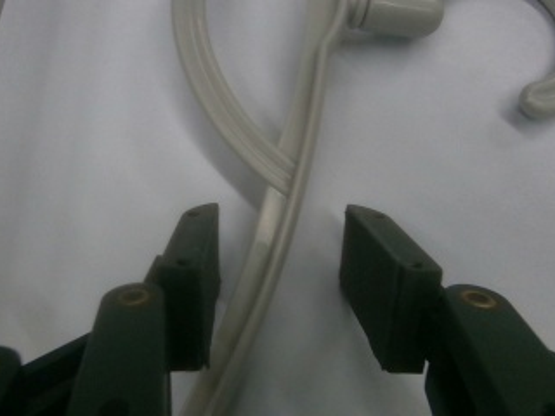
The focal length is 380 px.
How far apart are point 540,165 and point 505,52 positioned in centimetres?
4.0

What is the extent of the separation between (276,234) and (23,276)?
77 millimetres

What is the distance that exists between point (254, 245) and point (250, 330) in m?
0.024

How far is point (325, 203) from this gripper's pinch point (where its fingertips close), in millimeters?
17

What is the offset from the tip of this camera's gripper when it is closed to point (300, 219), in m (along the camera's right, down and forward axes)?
(0.007, -0.003, 0.003)

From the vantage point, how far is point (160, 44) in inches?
5.00

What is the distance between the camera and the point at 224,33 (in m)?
0.129

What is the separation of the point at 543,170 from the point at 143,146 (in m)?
0.126

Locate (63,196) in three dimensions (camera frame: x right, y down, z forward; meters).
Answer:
(-0.067, -0.004, 0.113)

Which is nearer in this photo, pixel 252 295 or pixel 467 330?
pixel 467 330

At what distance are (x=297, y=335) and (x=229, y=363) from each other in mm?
20

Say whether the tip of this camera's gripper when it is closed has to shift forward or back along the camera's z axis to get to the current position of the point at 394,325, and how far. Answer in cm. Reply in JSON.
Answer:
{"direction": "back", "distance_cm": 4.0}

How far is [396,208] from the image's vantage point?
0.386 ft

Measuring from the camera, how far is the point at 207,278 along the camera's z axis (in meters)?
0.073

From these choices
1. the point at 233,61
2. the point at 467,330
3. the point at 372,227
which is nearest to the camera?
the point at 467,330

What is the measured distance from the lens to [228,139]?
0.353 ft

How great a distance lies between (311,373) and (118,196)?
0.254ft

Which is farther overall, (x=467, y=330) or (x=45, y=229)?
(x=45, y=229)

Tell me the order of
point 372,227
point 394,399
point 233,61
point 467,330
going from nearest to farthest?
1. point 467,330
2. point 372,227
3. point 394,399
4. point 233,61

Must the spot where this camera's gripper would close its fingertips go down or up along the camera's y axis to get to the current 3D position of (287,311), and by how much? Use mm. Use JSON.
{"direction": "down", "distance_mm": 23}

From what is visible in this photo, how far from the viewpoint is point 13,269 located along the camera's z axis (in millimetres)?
108

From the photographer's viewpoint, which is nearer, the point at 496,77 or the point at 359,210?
the point at 359,210

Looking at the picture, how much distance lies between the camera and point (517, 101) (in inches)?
5.03

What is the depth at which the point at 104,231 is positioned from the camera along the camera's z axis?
11.2 cm

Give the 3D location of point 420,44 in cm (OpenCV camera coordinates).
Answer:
(4.8, -5.5, 13.1)

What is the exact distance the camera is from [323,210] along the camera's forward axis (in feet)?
0.382

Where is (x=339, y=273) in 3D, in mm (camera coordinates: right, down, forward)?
(18, 19, 112)
